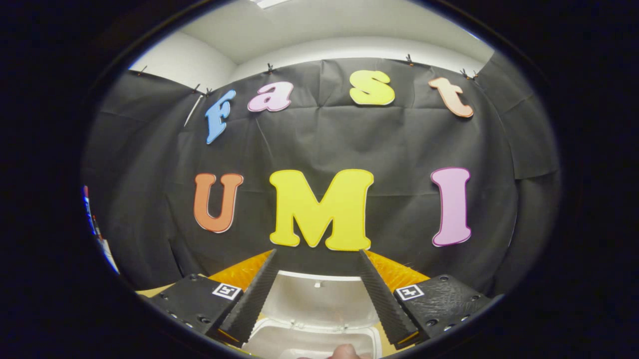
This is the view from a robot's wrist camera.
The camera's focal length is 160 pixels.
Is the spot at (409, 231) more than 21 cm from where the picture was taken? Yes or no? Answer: Yes.
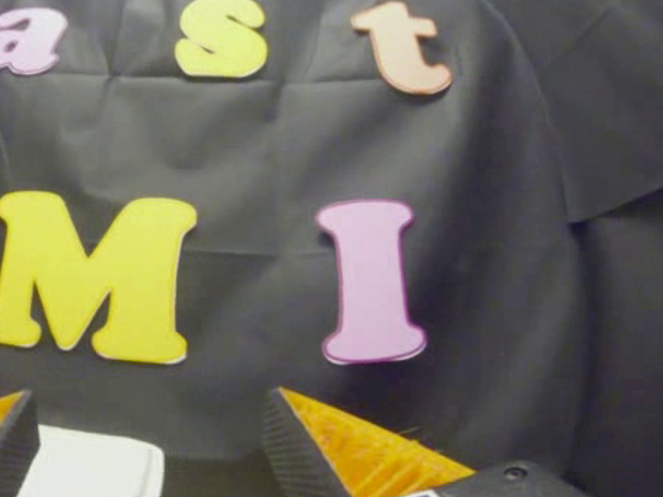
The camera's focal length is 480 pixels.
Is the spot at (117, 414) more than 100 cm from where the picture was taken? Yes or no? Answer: No.
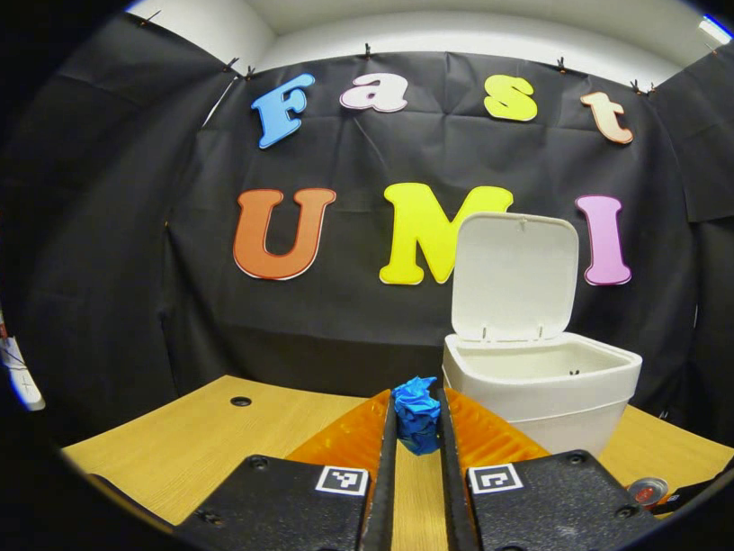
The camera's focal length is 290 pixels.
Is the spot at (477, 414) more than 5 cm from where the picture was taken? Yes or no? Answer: Yes.
